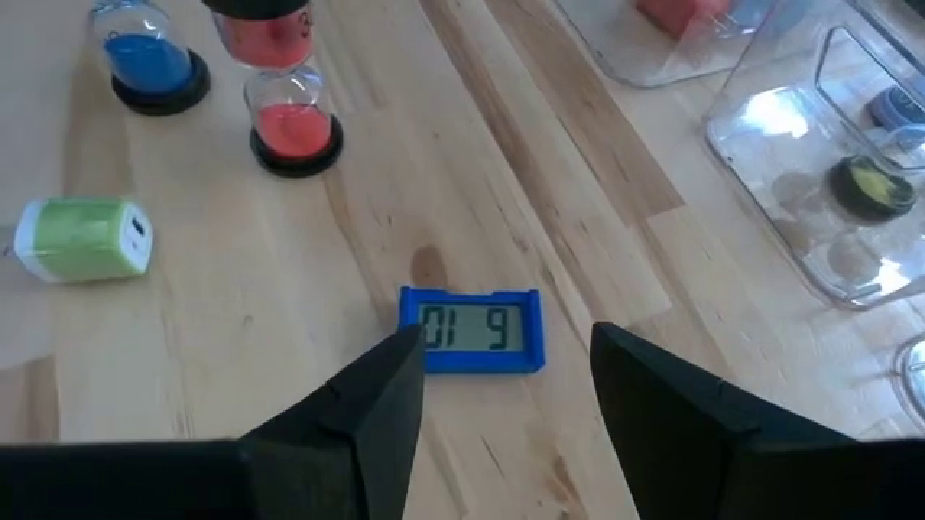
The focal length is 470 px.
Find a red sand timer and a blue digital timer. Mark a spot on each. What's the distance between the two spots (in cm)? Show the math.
Red sand timer: pixel (286, 101), depth: about 21.0 cm
Blue digital timer: pixel (471, 330), depth: about 20.2 cm
Gap in the image plane: about 13.2 cm
Depth gap = 21.0 - 20.2 = 0.8 cm
Straight-line distance = sqrt(gap in the image plane^2 + depth gap^2) = sqrt(13.2^2 + 0.8^2) = 13.2 cm
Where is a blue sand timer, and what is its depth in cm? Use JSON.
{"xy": [149, 58], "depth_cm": 22.4}
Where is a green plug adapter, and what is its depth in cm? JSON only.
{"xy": [84, 240], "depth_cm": 18.0}
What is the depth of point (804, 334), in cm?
23.8
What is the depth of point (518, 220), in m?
0.24
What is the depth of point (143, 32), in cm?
21.8
